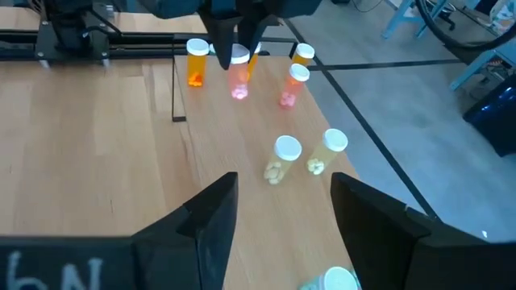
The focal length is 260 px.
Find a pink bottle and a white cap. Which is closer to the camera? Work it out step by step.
Pink bottle: pixel (298, 76), depth ≈ 34.1 cm
White cap: pixel (287, 145), depth ≈ 25.7 cm
Depths: 25.7 < 34.1
Closer to the camera: white cap
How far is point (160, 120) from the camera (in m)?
0.498
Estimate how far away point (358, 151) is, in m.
1.759
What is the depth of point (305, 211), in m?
0.284
